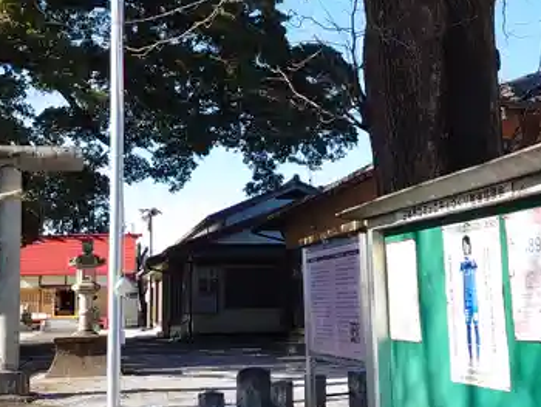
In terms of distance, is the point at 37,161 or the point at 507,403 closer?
the point at 507,403

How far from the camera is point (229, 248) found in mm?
30206

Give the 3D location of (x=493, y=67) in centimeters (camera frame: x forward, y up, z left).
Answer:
(740, 110, -180)

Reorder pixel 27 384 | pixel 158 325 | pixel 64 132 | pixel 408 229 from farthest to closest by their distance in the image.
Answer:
pixel 158 325 > pixel 64 132 > pixel 27 384 > pixel 408 229

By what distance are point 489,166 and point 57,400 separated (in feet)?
37.2

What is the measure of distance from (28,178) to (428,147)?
18.9 m

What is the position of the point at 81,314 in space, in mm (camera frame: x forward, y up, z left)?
(17267, -2078, 3548)

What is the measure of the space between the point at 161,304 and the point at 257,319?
13566 mm

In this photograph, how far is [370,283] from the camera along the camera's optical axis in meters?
5.36

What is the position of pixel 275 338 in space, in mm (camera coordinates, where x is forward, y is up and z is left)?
(30359, -4387, -170)

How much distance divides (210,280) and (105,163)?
7.56m

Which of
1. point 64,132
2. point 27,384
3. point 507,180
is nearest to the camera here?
point 507,180

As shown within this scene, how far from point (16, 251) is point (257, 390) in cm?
788

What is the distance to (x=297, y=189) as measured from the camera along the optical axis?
1286 inches

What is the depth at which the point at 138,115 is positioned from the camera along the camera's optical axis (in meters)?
24.2

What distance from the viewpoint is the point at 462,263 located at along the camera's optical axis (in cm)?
432

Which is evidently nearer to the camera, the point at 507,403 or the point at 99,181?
the point at 507,403

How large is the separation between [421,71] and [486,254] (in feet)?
10.4

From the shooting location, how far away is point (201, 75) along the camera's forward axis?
21918 millimetres

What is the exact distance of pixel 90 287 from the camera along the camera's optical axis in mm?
16586

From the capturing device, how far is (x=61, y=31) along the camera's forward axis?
65.5 feet

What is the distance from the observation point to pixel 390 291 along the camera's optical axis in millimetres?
5247

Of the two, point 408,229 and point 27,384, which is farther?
point 27,384
